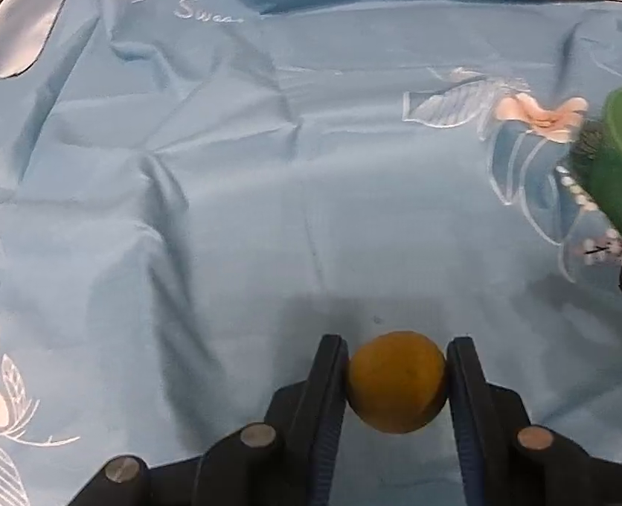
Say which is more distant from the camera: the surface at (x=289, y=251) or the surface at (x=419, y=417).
the surface at (x=289, y=251)
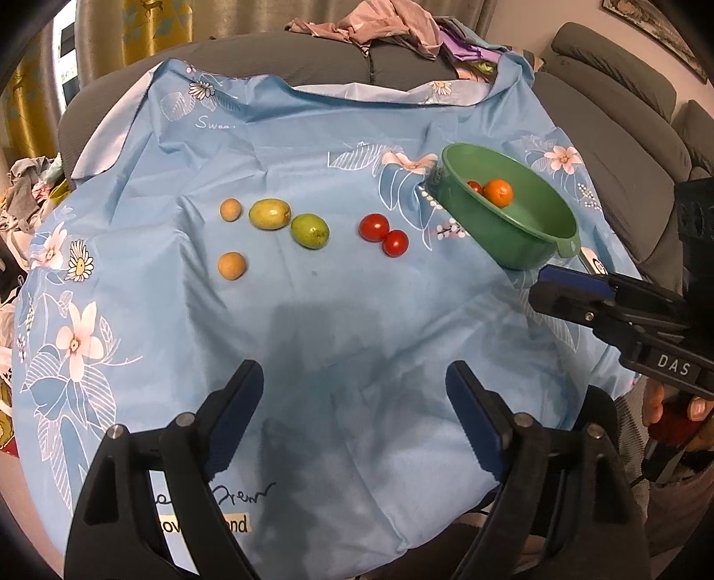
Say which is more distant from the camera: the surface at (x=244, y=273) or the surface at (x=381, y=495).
the surface at (x=244, y=273)
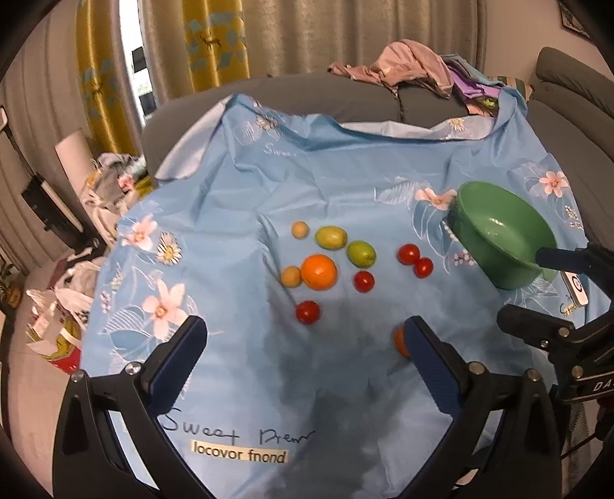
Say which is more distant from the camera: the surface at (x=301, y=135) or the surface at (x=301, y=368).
the surface at (x=301, y=135)
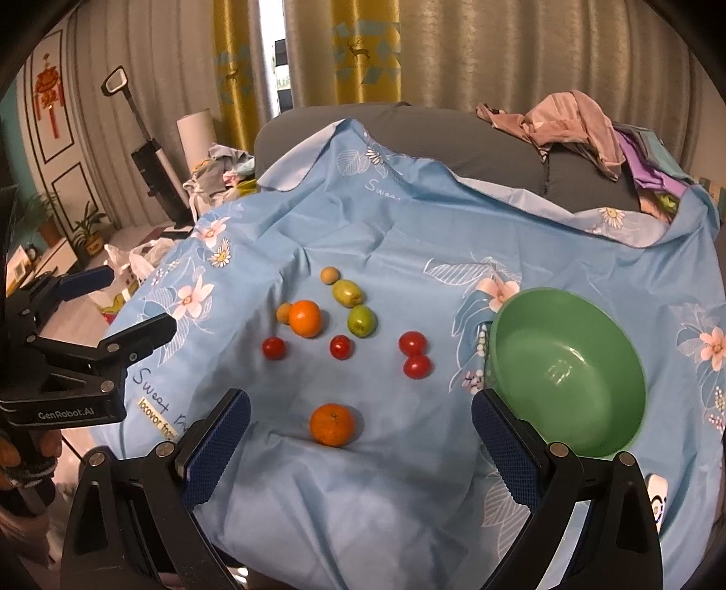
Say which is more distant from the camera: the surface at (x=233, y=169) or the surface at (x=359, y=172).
the surface at (x=233, y=169)
